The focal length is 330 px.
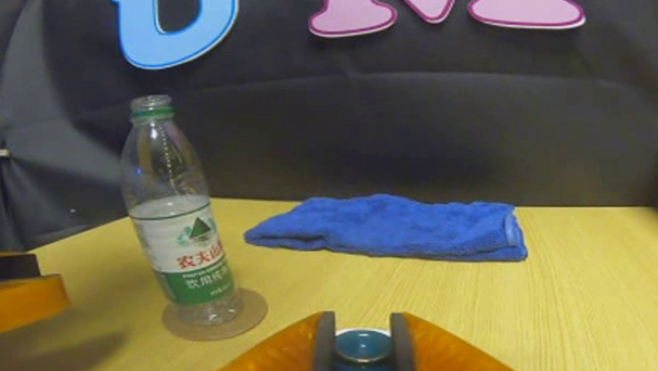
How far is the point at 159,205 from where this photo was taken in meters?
0.195

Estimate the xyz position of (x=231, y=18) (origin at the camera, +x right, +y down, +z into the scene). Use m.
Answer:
(-0.166, -0.311, 0.447)

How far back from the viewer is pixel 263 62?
1.535 feet

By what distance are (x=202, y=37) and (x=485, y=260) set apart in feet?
1.872

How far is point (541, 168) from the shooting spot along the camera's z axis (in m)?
0.395

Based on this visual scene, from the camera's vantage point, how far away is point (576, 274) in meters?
0.232

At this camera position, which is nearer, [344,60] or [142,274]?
[142,274]

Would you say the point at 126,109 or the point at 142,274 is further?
the point at 126,109

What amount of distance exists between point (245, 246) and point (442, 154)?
30.3 cm

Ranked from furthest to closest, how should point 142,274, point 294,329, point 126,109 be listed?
point 126,109
point 142,274
point 294,329

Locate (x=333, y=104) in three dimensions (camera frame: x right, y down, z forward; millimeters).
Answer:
(5, -133, 464)

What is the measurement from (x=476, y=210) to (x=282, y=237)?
253mm

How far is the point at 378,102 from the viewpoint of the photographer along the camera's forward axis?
0.440 m

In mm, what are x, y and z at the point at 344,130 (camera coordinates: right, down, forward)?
(21, -91, 478)

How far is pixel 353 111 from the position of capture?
0.459 meters

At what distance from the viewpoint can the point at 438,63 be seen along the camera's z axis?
387 mm

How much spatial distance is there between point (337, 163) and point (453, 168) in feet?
0.574

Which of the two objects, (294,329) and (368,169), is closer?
(294,329)

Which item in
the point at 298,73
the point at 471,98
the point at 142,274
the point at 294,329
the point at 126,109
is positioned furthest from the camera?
the point at 126,109

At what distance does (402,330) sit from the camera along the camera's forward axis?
11.9 centimetres

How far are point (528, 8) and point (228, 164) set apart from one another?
56.9cm

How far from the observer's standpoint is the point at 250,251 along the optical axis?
1.286 feet

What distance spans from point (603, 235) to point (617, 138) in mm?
174
